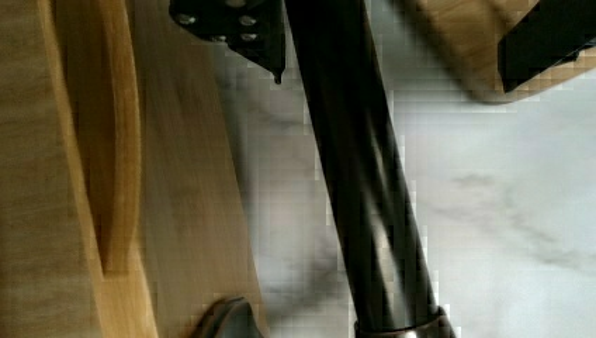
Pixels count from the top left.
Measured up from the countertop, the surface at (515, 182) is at 0.0 cm.
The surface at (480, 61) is 1.7 cm above the countertop.
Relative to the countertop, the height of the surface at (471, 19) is 1.7 cm.
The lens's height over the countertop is 20.8 cm.
